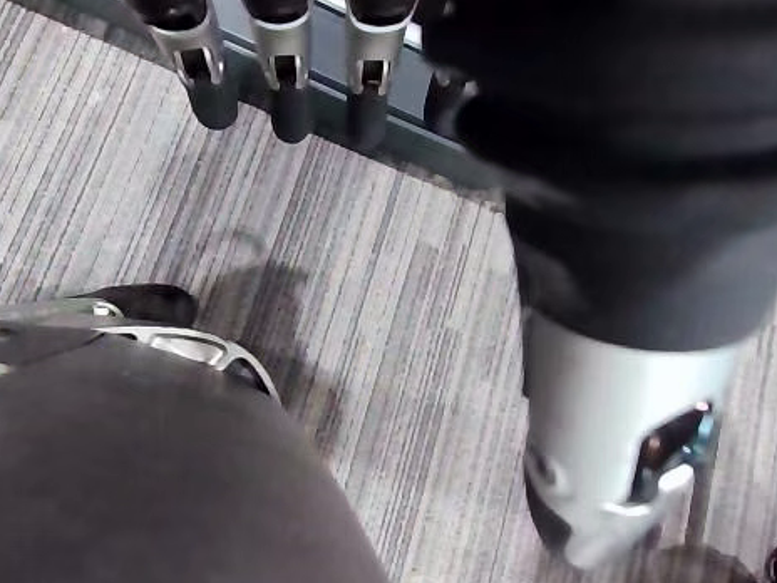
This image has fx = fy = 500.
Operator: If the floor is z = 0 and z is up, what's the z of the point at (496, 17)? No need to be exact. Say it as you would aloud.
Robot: Fifty-three centimetres
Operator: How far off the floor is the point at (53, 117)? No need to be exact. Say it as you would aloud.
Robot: Zero centimetres
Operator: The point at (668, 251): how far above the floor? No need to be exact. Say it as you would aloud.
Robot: Fifty-two centimetres
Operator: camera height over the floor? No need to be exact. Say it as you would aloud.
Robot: Fifty-eight centimetres
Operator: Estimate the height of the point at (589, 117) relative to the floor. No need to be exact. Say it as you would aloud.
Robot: Fifty-three centimetres
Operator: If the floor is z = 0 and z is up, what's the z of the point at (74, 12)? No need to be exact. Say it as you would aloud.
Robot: Zero centimetres
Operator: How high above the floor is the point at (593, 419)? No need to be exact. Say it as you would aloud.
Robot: Forty-nine centimetres
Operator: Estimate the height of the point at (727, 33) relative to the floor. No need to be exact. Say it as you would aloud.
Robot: Fifty-four centimetres
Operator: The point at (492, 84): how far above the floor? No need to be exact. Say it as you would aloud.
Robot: Fifty-two centimetres
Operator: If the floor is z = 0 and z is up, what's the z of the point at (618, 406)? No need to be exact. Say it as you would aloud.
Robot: Fifty centimetres
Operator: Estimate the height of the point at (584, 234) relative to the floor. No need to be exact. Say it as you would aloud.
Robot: Fifty-two centimetres
